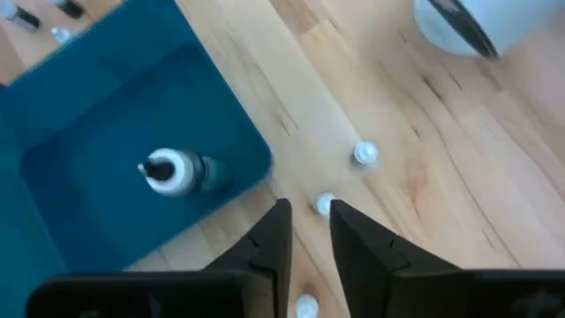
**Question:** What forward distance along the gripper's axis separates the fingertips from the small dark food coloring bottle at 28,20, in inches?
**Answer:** 9.5 in

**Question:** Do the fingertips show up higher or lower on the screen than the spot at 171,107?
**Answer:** lower

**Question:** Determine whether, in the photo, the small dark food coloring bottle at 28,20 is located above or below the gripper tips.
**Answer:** above

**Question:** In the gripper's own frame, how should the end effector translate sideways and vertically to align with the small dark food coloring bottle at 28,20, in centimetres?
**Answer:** 28.3 cm left, 8.9 cm up

